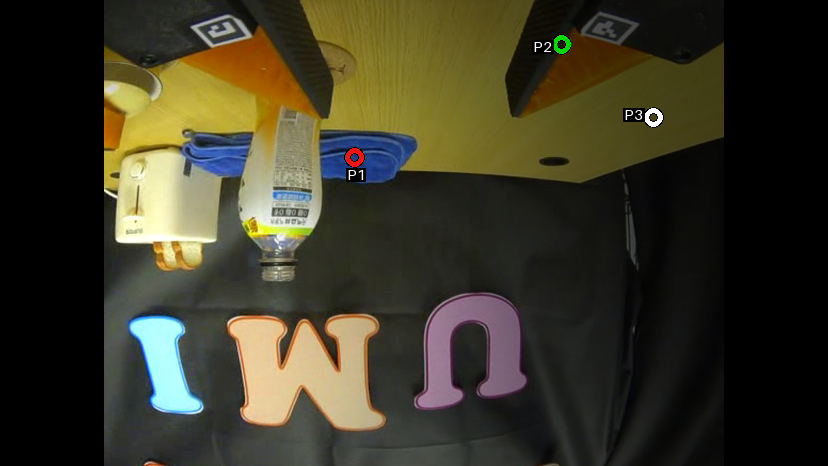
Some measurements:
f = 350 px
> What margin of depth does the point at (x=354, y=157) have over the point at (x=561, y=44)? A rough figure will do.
about 407 mm
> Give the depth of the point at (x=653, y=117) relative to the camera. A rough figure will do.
about 318 mm
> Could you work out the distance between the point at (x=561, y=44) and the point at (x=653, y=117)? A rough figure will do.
about 348 mm
